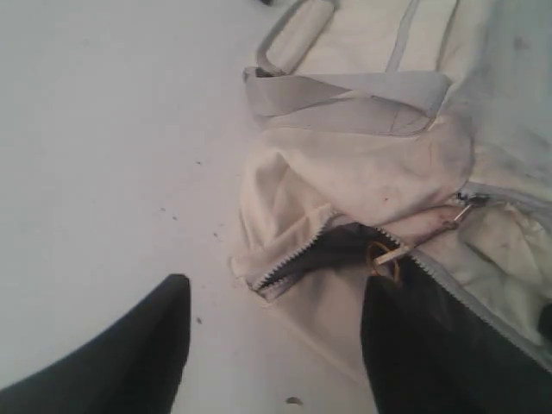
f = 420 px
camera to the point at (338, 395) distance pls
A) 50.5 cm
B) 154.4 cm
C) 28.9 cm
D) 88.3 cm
C)
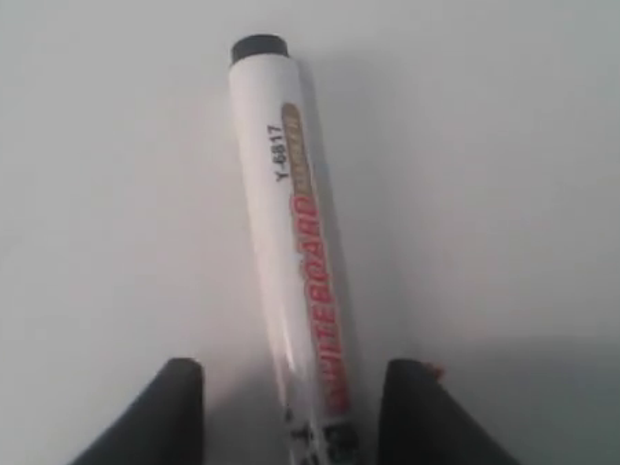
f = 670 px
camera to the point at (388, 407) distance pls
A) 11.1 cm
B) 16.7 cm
A)
